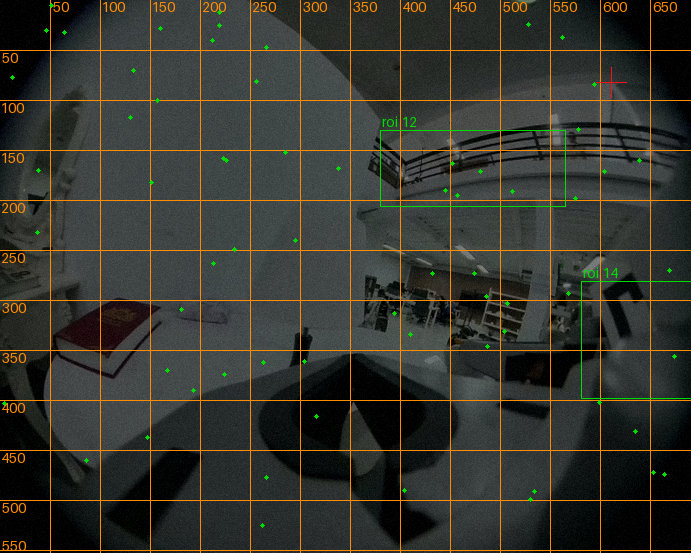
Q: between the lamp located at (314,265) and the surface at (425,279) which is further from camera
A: The surface at (425,279), by depth.
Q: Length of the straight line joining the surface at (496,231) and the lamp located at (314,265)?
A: They're about 4.01m apart.
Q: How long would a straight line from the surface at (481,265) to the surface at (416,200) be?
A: Approximately 3.77m.
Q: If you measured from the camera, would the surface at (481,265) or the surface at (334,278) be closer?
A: Pretty sure it's the surface at (334,278).
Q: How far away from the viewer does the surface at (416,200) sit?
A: Depth: 2.67m.
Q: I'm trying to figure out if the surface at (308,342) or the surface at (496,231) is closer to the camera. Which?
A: The surface at (308,342), I think.
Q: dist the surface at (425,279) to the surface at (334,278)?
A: Close to 5.77m.
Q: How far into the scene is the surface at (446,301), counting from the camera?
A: Close to 5.03m.
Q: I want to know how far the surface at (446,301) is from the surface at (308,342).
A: I get 5.90m.
